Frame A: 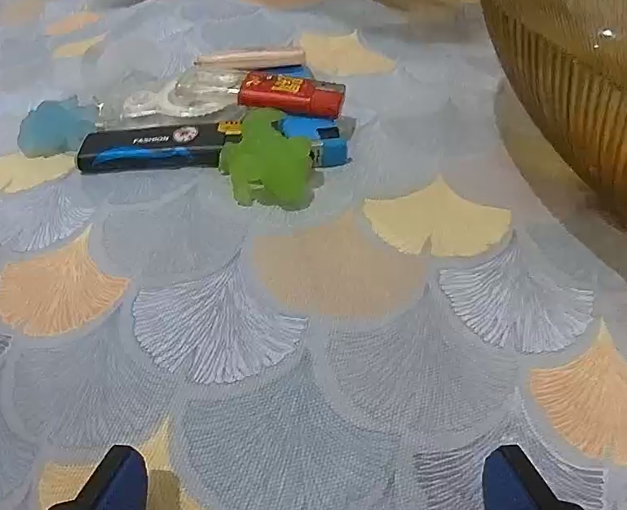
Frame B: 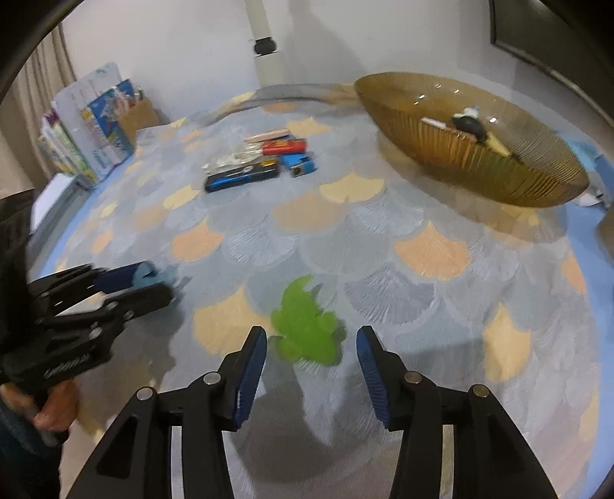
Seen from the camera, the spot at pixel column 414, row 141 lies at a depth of one hundred forty-five millimetres.
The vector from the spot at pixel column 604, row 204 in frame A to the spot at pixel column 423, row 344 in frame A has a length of one hundred fourteen millimetres.
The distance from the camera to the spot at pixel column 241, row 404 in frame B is sixty-seven millimetres.
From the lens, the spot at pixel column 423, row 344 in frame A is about one hundred forty-five millimetres away.
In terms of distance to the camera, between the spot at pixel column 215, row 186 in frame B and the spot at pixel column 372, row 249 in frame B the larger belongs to the spot at pixel column 215, row 186 in frame B.
